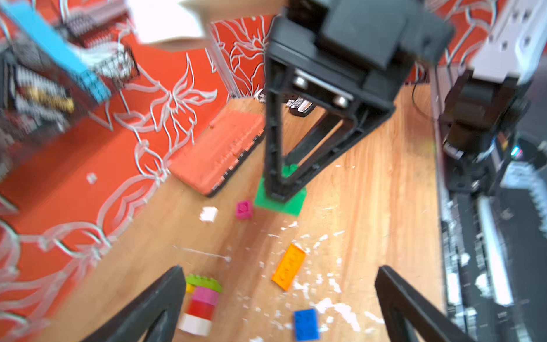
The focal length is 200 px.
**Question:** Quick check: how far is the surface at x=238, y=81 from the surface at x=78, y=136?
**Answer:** 23 in

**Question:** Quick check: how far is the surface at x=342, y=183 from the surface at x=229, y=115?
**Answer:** 17 in

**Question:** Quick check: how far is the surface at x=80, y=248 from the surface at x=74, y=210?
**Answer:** 4 in

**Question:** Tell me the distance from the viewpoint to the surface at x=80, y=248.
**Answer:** 20 in

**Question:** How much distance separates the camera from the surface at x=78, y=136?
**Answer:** 19 in

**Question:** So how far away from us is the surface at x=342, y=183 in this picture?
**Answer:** 16 in

